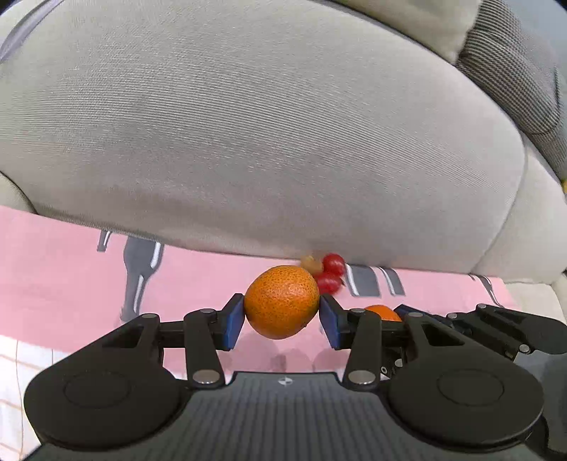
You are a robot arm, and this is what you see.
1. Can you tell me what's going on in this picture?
A black gripper holds an orange, mandarin-like fruit over a pink cloth with a cutlery pattern, in front of a big grey cushion.
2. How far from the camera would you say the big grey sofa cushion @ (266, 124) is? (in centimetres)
22.3
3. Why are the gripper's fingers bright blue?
They aren't blue; they're black.
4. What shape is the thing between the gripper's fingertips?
It is round, like a slightly flattened ball.
